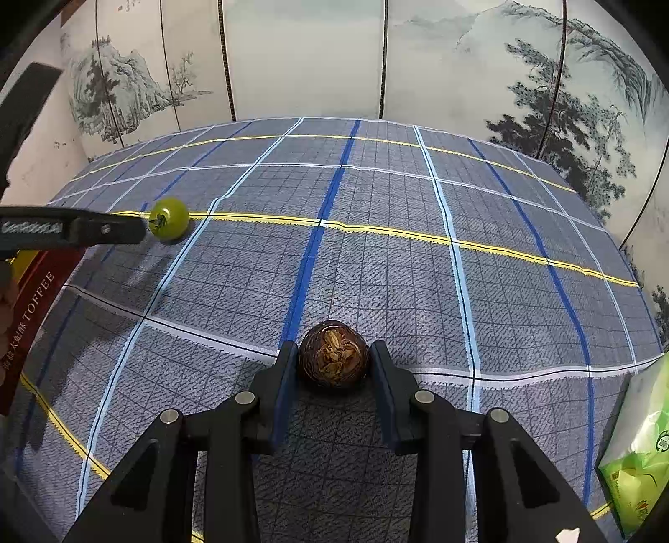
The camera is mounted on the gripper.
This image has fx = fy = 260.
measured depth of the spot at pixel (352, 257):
17.2 centimeters
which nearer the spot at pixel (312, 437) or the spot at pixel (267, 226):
the spot at pixel (312, 437)
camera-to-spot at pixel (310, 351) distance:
11.0 centimeters
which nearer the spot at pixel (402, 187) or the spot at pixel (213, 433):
the spot at pixel (213, 433)
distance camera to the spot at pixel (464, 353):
12.5 centimeters
